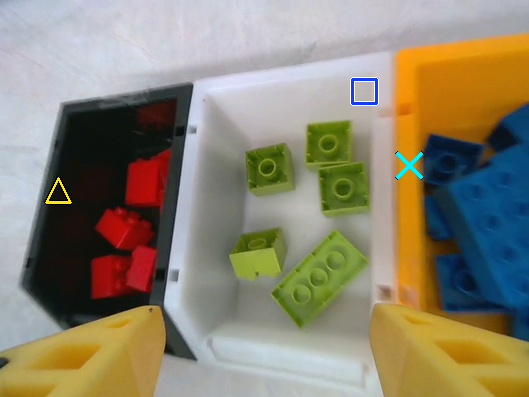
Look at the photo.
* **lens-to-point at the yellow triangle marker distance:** 241 millimeters
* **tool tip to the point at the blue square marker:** 150 millimeters
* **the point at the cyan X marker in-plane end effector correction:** right by 69 millimeters, up by 19 millimeters
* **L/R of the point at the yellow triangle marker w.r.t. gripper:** left
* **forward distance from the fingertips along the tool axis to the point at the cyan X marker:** 77 millimeters
